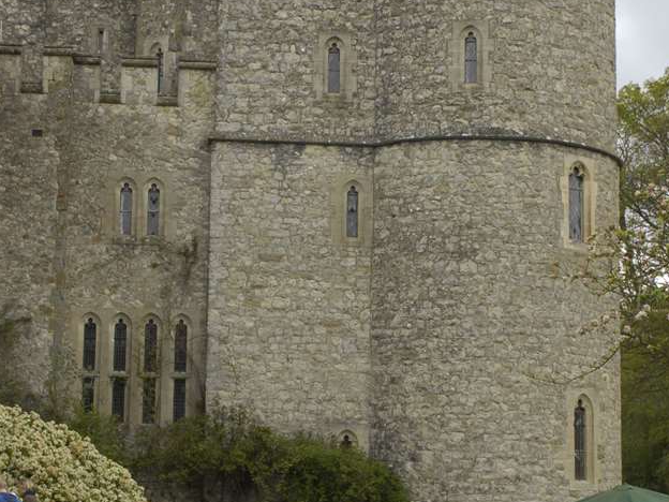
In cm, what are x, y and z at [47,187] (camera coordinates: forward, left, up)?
(2326, 405, 91)

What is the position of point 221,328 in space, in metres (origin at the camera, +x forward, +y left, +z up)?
(22.71, 1.56, -1.07)

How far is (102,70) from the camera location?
23577mm

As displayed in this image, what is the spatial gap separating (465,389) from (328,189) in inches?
137

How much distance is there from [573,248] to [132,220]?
623 cm

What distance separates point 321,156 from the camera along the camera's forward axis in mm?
23081

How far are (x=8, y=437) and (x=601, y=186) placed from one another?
954 cm

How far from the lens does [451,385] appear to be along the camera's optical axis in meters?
22.0

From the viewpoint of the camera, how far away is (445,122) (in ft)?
73.8

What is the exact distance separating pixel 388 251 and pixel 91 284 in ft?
13.9

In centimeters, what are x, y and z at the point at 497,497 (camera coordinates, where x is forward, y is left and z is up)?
(2164, -216, -324)

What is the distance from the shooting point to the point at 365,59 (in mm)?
23273

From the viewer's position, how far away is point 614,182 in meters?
23.1

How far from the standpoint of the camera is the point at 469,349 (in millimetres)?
21955

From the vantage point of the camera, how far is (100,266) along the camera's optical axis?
23297 millimetres

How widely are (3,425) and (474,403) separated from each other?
22.4 feet

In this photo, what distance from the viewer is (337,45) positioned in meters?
23.3

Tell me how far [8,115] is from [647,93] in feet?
53.4
